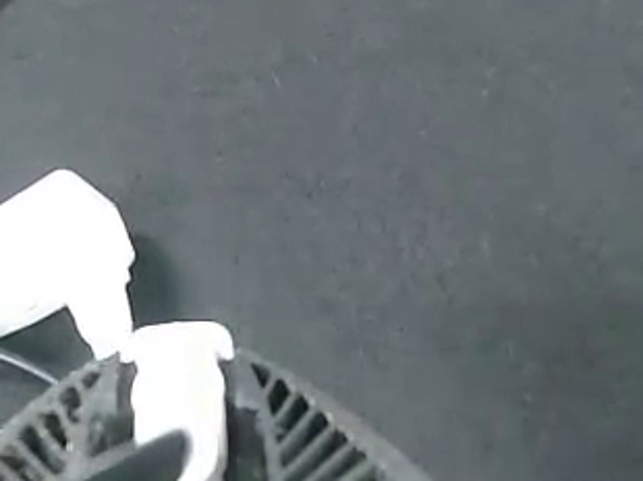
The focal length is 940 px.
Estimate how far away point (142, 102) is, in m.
0.28
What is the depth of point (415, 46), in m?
0.27
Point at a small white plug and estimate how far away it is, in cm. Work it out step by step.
Pixel: (181, 423)
Endpoints: (132, 421), (225, 408)
Apparent size = sqrt((225 - 132)**2 + (421 - 408)**2) = 94 px
Real size ~ 1.2 cm
Distance from the camera = focal length * real size / apparent size = 940 * 1.2 / 94 = 12.0 cm
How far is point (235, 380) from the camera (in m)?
0.12
